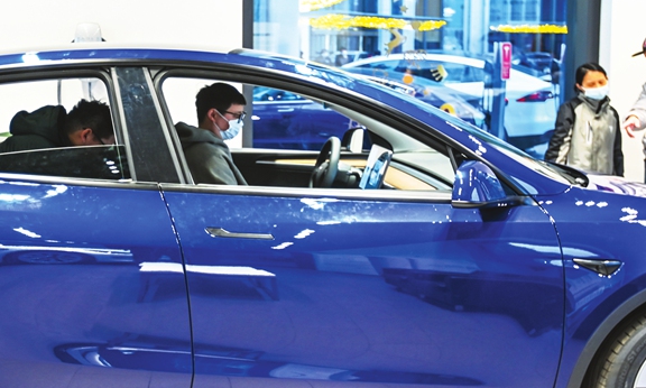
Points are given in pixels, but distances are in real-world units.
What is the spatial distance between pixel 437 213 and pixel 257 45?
3.68m

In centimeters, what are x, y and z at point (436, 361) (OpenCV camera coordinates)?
(33, 50, 310)

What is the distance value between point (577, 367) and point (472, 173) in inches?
26.8

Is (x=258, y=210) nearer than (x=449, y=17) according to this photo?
Yes

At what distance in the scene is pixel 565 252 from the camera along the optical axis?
3.14m

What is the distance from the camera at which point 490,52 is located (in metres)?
6.93

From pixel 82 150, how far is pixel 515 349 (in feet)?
4.68

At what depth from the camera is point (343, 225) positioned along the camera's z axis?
303cm

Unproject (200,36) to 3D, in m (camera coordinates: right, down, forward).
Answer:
(-0.73, -0.94, 6.07)

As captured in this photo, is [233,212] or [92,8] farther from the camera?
[92,8]

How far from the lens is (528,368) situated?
316 centimetres

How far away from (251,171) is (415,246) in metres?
0.73

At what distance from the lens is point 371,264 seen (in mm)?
3027

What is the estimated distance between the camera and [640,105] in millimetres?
5940

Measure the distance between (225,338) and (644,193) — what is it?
4.66ft

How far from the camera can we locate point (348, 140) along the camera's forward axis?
347cm

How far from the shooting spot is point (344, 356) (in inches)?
120

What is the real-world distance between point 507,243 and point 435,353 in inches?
15.3

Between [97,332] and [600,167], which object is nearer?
[97,332]

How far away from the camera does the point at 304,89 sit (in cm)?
316

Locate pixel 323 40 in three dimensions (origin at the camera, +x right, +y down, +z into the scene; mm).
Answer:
(0, -998, 6692)
